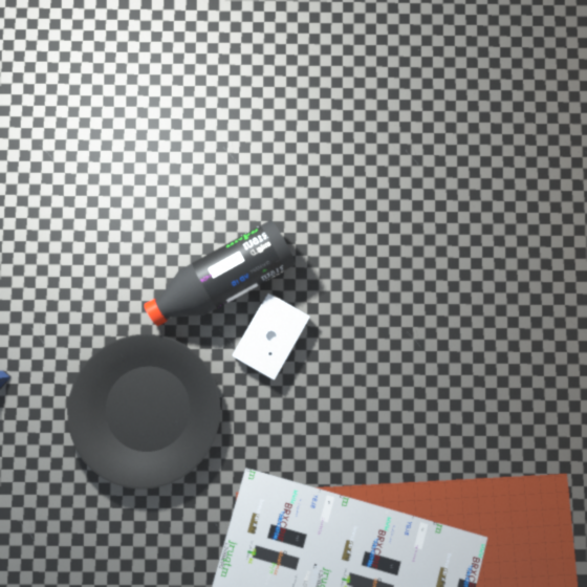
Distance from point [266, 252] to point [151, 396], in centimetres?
22.3 cm
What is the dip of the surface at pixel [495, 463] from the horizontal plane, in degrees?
0°
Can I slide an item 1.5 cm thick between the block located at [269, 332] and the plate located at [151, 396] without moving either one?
yes
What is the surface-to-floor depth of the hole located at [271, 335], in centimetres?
0.9 cm
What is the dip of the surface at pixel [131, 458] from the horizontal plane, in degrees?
25°
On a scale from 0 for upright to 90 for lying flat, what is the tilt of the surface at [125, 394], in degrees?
90°
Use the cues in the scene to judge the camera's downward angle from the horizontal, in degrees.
84°
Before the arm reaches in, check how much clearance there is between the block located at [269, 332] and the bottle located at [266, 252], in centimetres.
1.4 cm
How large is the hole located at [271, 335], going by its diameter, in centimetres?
1.3 cm
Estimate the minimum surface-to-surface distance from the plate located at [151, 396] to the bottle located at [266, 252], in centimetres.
1.1 cm
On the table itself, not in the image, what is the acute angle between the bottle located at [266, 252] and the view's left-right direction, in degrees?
29°
